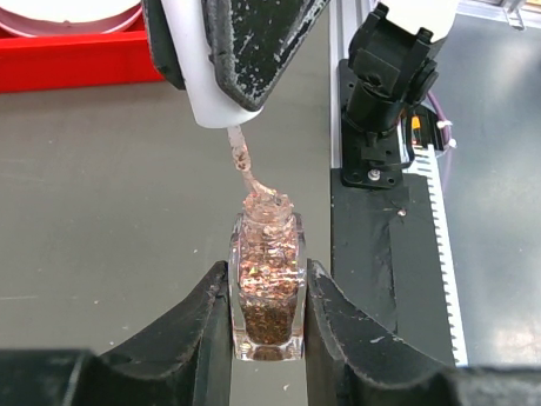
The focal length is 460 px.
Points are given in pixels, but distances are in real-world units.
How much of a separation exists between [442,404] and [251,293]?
0.084 m

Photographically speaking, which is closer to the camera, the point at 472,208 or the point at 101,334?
the point at 101,334

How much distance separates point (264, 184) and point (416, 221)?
0.170m

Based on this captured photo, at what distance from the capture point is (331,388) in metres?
0.071

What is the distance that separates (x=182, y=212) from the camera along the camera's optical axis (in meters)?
0.460

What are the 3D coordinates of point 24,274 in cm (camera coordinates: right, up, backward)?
(-21.9, -6.4, -40.2)

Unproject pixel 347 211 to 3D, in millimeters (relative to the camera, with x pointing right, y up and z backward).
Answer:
(82, -9, -491)

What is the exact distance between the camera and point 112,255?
1.394 ft

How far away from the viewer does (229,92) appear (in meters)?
0.093

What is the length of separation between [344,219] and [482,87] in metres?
0.317

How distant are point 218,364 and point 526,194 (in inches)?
21.48

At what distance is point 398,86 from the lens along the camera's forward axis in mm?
445

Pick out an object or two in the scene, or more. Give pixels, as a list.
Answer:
- small clear nail polish bottle (268,284)

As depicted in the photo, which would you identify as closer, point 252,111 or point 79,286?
point 252,111

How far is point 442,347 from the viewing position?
0.425 m

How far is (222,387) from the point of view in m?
0.112

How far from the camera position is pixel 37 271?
0.406m

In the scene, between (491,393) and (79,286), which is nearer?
(491,393)
